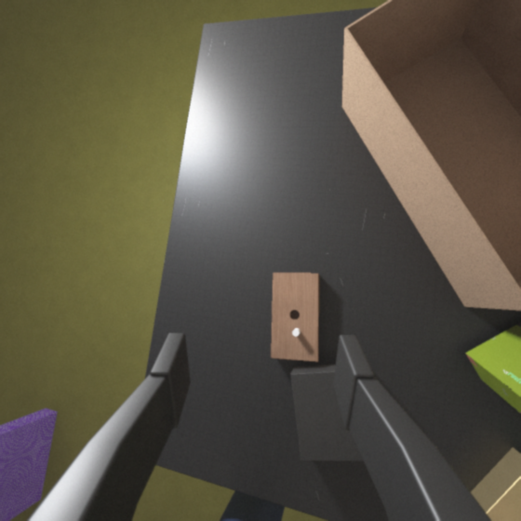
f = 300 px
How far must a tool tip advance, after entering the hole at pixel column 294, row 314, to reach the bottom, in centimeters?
Around 1.6 centimeters.
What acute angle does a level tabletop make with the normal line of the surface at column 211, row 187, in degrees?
Around 90 degrees.
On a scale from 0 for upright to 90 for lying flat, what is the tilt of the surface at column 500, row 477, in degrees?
Around 0 degrees.
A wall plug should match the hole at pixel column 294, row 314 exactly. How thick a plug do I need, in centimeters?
Around 1.3 centimeters.
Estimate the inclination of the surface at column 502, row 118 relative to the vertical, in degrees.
Around 90 degrees.
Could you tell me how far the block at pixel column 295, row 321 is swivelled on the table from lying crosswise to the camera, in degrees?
Around 88 degrees.
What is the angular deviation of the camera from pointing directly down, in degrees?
Around 16 degrees.
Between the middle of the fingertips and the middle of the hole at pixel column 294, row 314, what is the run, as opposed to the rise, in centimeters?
Around 2.3 centimeters.
